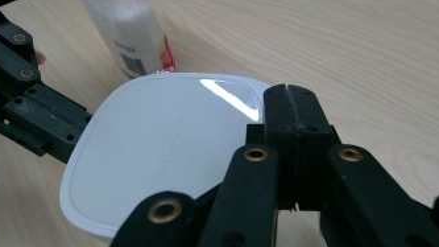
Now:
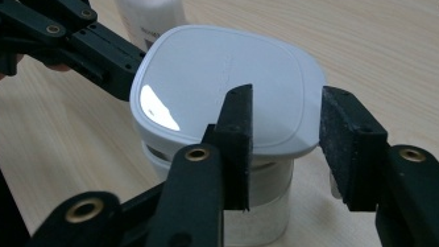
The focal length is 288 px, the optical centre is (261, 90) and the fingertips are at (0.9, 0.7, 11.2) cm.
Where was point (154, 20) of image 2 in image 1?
[127, 34]
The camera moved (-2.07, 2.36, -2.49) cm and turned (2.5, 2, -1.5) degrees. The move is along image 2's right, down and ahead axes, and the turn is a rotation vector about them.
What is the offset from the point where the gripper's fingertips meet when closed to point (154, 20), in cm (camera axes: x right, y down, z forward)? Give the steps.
Same point in image 1: (127, 34)
Lens distortion: small
Without the rotation = (127, 34) rotated by (-2.5, -2, 1.5) degrees = (117, 42)
Shift in x = 117 - 154 = -37 px
Pixels from centre = 117 - 261 = -144 px
Depth = (focal length * move right - pixels from centre * move ahead) / shift = (288 * (-2.07) - (-144) * (-2.49)) / (-37) = (-596.16 - 358.56) / (-37) = -954.72 / (-37) = 25.8 cm
Right of the camera = (x - centre x) * depth / focal length = (154 - 261) * 25.8 / 288 = -9.6 cm
Down from the camera = (y - centre y) * depth / focal length = (20 - 90) * 25.8 / 288 = -6.3 cm
Offset = (right, down, depth) - fingertips = (-9.6, -6.3, 25.8) - (0.9, 0.7, 11.2) = (-10.5, -7.0, 14.6) cm
Would closing now pinch that exact spot? no
